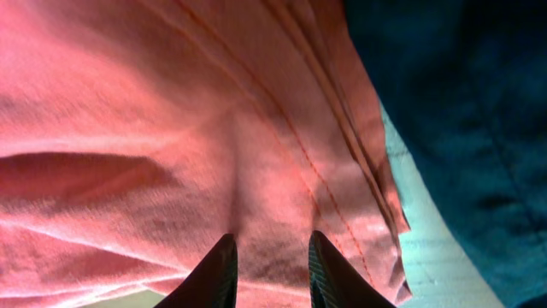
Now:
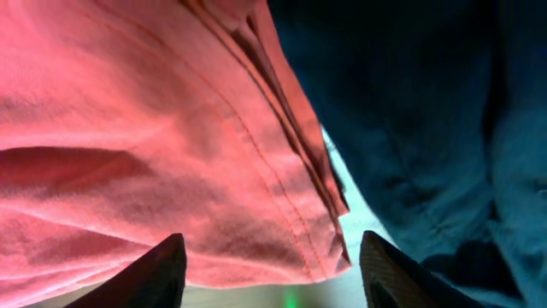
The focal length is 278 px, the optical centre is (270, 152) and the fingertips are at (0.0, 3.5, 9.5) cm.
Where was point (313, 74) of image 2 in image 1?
[388, 58]
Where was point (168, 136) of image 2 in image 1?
[197, 139]
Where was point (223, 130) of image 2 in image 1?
[265, 132]
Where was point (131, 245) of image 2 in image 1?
[153, 265]
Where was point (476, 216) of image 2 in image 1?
out of view
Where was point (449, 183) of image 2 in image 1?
out of view
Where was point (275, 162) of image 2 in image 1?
[328, 172]
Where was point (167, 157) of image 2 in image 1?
[194, 165]
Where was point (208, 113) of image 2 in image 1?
[247, 111]
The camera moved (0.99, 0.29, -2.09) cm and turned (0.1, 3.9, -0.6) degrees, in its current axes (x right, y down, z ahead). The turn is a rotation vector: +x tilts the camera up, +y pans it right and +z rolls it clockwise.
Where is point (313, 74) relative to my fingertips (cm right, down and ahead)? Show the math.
Same point in image 1: (388, 58)
Lens distortion: small
Corrected for the turn = (388, 58) rotated by (-0.1, -3.9, 0.6) degrees = (367, 62)
Parallax in x = 367 - 313 = 54 px
Pixels from centre = 367 - 270 = 97 px
Depth = (focal length * move right - pixels from centre * move ahead) / parallax = (278 * 0.99 - 97 * (-2.09)) / 54 = (275.22 - (-202.73)) / 54 = 477.95 / 54 = 8.9 cm
Right of the camera = (x - centre x) * depth / focal length = (313 - 270) * 8.9 / 278 = 1.4 cm
Down from the camera = (y - centre y) * depth / focal length = (74 - 152) * 8.9 / 278 = -2.5 cm
Offset = (right, down, depth) - fingertips = (1.4, -2.5, 8.9) - (0.0, 3.5, 9.5) = (1.4, -6.0, -0.6) cm
If I closed now, would that point be between the fingertips? no
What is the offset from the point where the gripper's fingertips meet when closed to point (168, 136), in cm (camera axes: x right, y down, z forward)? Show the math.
Same point in image 1: (197, 139)
Lens distortion: small
Corrected for the turn = (197, 139) rotated by (-0.1, -3.9, 0.6) degrees = (177, 138)
Parallax in x = 177 - 168 = 9 px, too small to triangulate
Depth ~ 10.7 cm
Right of the camera = (x - centre x) * depth / focal length = (168 - 270) * 10.7 / 278 = -3.9 cm
Down from the camera = (y - centre y) * depth / focal length = (136 - 152) * 10.7 / 278 = -0.6 cm
Offset = (right, down, depth) - fingertips = (-3.9, -0.6, 10.7) - (0.0, 3.5, 9.5) = (-3.9, -4.1, 1.2) cm
If I closed now, would that point be between the fingertips? no
